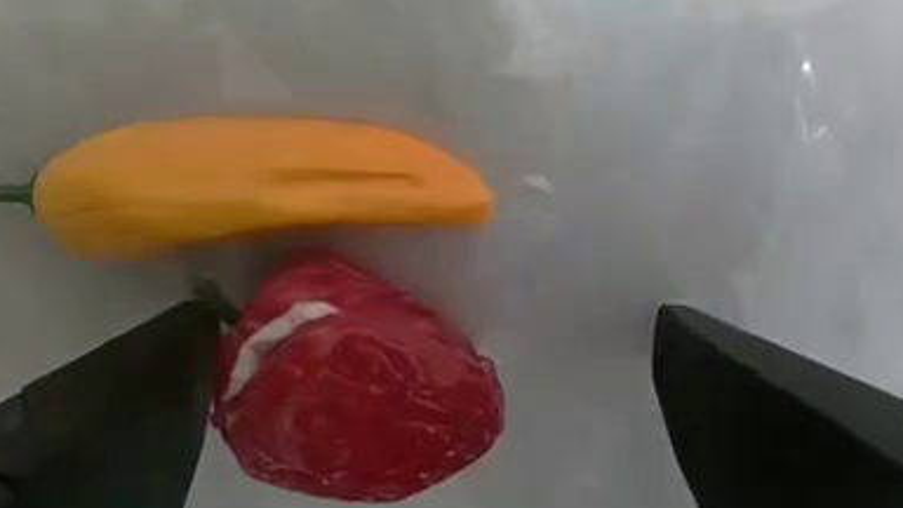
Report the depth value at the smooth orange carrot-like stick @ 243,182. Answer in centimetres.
9.3
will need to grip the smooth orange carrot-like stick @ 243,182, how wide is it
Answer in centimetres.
1.5
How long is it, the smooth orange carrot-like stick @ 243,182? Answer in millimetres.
53
